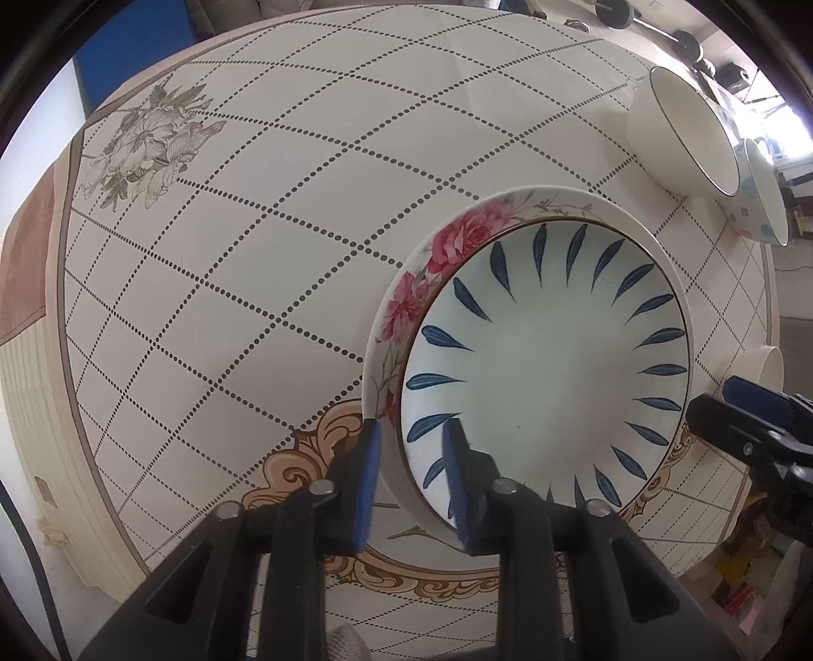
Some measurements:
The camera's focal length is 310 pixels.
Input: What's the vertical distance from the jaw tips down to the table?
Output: 4.7 centimetres
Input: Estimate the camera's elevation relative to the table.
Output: 17.3 centimetres
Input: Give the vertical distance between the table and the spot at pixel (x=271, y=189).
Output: 0.0 centimetres
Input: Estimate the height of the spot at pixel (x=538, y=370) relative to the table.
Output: 2.2 centimetres
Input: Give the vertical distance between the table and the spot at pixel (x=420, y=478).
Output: 4.5 centimetres
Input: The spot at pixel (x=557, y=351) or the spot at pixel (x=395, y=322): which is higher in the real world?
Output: the spot at pixel (x=395, y=322)
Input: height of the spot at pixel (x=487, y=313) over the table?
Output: 2.6 centimetres
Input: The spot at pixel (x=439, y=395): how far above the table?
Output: 2.9 centimetres
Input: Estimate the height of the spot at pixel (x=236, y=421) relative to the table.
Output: 0.0 centimetres
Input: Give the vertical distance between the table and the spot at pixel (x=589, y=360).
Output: 2.2 centimetres
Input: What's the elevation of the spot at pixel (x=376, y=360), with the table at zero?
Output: 4.3 centimetres
